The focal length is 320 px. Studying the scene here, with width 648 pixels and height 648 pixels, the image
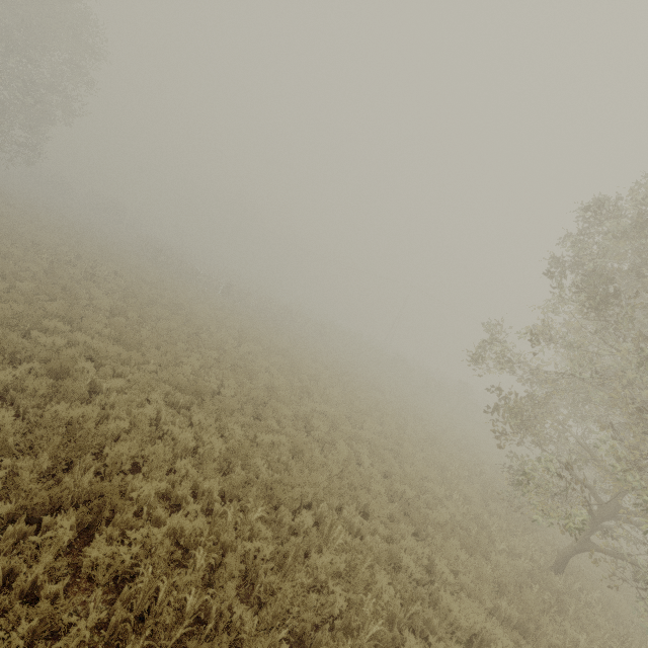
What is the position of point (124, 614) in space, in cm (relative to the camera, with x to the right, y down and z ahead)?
(-247, 358, 400)

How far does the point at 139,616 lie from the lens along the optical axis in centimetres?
425

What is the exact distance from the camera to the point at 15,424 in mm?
5723

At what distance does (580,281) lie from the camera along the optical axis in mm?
8758

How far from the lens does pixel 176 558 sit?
4.78 metres

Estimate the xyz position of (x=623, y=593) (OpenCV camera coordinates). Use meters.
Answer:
(9.31, 8.40, 10.09)

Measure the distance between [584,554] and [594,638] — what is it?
6583 mm

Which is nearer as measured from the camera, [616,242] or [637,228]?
[637,228]

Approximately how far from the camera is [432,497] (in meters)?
10.8

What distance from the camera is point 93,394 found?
26.8 ft

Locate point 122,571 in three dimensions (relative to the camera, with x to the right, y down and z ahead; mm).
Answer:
(-2796, 3426, 4484)

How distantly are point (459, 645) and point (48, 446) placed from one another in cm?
804

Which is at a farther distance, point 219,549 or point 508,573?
point 508,573

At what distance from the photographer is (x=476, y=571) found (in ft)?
25.5

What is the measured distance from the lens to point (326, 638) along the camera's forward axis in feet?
14.5

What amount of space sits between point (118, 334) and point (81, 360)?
2.71 m

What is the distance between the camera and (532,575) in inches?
354

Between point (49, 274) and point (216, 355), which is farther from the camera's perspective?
point (49, 274)

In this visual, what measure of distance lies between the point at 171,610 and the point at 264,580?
70.8 inches

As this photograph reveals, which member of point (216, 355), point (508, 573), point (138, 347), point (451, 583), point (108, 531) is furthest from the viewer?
point (216, 355)

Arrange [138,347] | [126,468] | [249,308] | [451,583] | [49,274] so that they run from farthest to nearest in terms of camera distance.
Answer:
[249,308], [49,274], [138,347], [451,583], [126,468]

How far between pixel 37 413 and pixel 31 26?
2885 centimetres
